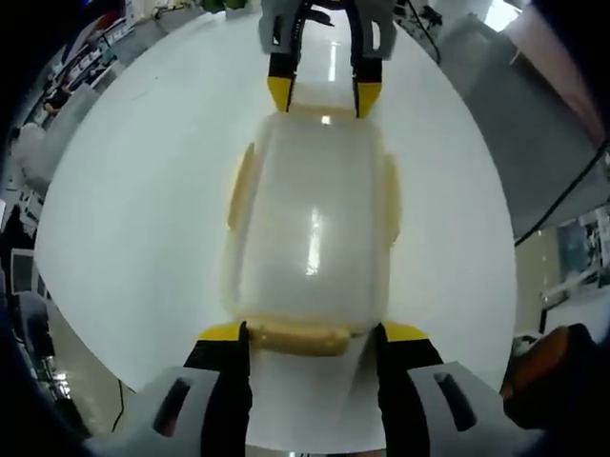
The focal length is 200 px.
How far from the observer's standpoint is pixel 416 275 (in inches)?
5.16

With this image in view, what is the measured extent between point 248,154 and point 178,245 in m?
0.10

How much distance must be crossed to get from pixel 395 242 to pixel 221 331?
0.13 meters

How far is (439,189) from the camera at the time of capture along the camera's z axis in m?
0.15

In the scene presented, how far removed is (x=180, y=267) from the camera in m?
0.13

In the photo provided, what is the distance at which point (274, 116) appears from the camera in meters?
0.18

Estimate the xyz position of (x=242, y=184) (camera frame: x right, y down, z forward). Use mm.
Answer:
(-55, -35, 154)

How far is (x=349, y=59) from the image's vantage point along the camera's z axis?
0.22 metres

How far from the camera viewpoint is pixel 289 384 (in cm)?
10.9

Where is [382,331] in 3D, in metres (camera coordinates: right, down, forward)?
(0.036, 0.053, 0.088)

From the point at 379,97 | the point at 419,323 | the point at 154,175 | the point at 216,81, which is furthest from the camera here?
the point at 216,81

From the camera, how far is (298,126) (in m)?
0.17

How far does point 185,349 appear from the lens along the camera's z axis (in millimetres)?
114

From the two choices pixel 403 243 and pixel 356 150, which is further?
pixel 356 150

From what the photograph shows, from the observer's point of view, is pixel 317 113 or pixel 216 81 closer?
pixel 317 113

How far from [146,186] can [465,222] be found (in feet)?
1.04

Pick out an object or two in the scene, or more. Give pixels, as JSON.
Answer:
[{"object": "round glossy white table", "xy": [133, 219]}, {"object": "black cable", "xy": [572, 187]}]

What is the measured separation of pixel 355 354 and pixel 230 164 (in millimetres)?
180
